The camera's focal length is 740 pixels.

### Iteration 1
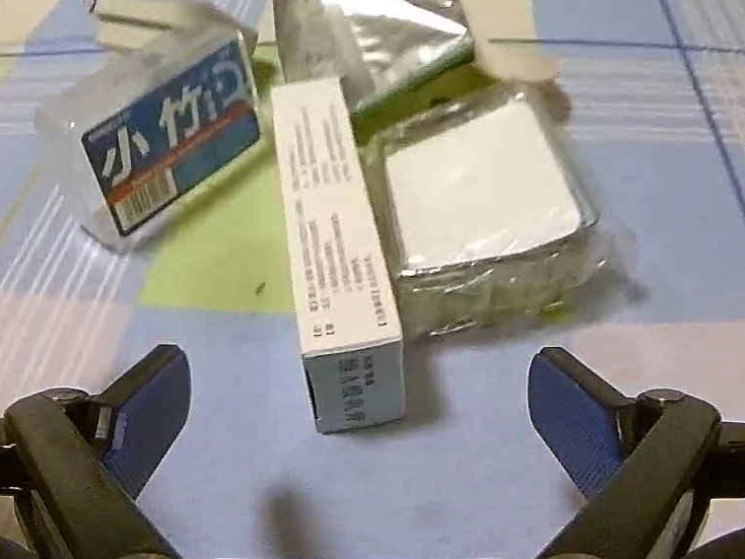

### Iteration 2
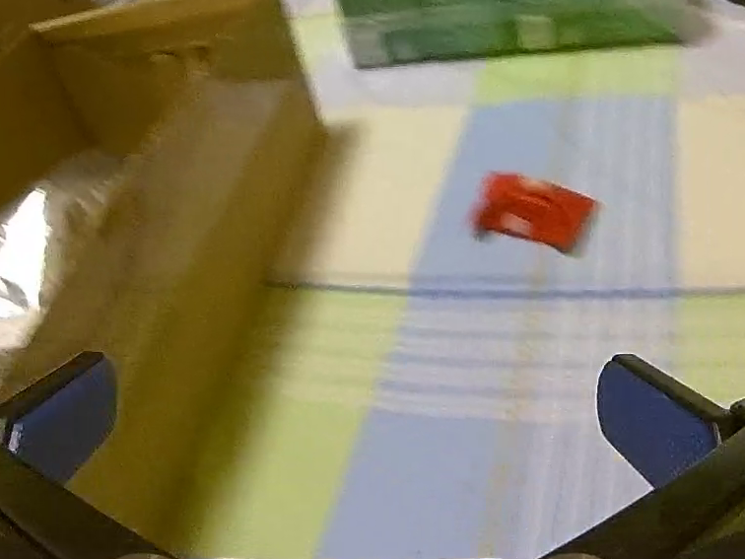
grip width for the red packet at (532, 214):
36 millimeters
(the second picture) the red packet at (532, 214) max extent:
65 millimeters
